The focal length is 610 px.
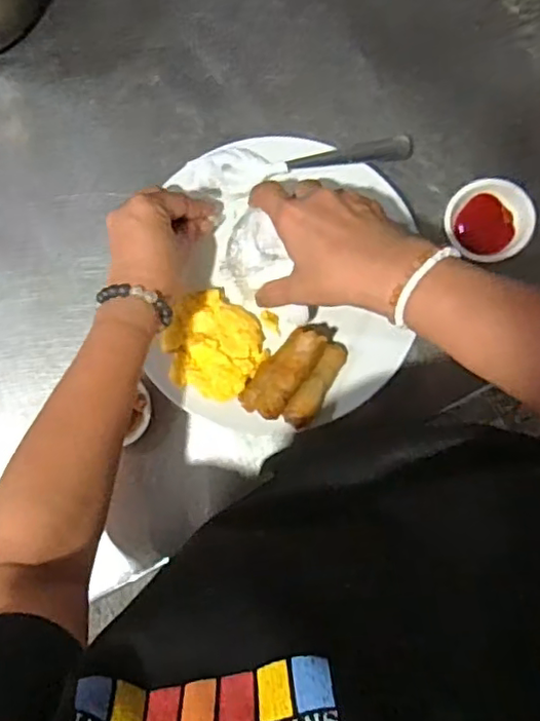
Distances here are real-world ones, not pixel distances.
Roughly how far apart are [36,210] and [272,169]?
23.0 centimetres

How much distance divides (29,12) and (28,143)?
0.388ft

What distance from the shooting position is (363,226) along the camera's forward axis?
1.449 feet

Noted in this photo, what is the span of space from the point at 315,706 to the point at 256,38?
1.935 feet

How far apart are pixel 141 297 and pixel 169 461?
180 mm

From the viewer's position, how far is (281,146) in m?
0.575

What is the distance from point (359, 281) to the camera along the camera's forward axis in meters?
0.431

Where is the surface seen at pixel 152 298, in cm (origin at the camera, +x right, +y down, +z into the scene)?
(-9.1, -4.4, 45.5)

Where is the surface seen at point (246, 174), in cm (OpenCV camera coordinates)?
(-2.6, -16.2, 56.7)

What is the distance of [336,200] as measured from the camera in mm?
457

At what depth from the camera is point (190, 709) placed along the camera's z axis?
203mm

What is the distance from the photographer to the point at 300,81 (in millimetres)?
617

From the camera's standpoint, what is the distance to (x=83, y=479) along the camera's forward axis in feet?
1.207

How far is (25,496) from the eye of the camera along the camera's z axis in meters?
0.340

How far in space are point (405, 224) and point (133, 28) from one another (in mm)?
319

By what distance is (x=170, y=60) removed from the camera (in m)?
0.605

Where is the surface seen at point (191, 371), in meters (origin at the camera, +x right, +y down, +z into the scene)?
(-0.072, 0.012, 0.537)

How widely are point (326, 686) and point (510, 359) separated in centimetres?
24.7
